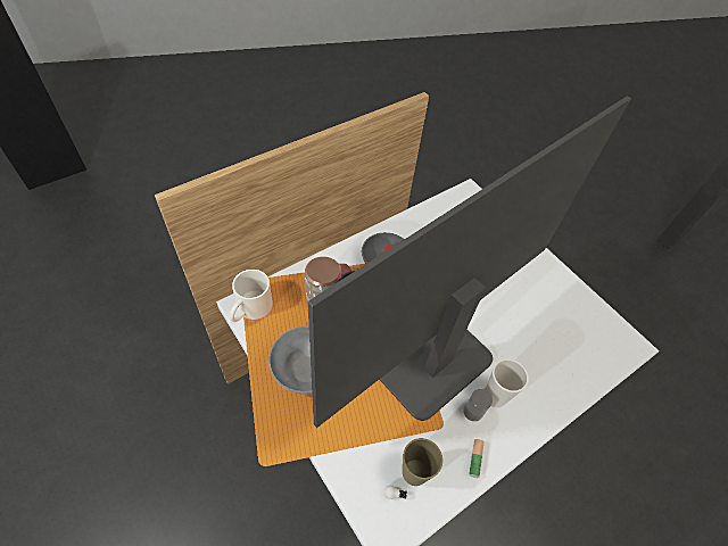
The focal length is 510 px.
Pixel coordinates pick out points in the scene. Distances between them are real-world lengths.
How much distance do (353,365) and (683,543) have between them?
1.619 metres

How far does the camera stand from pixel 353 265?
3.817 feet

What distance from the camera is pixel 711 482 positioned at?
5.852 feet

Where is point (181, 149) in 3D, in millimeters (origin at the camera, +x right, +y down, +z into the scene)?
(-939, -635, 2601)

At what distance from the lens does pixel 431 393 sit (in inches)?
38.72

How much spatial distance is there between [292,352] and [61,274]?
157.6cm

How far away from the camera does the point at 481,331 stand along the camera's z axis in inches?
42.65

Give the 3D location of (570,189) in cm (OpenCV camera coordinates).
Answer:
(34.9, -14.1, 85.5)

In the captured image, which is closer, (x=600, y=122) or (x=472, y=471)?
(x=600, y=122)

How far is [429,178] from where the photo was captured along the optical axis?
259.6cm

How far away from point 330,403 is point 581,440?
1439 mm

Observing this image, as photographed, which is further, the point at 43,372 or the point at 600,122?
the point at 43,372

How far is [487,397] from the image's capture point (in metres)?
0.926

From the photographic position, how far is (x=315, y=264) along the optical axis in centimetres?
102.2

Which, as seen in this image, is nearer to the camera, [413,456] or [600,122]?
[600,122]

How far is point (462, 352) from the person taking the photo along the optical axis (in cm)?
104.0

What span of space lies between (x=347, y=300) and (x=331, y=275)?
1.521ft
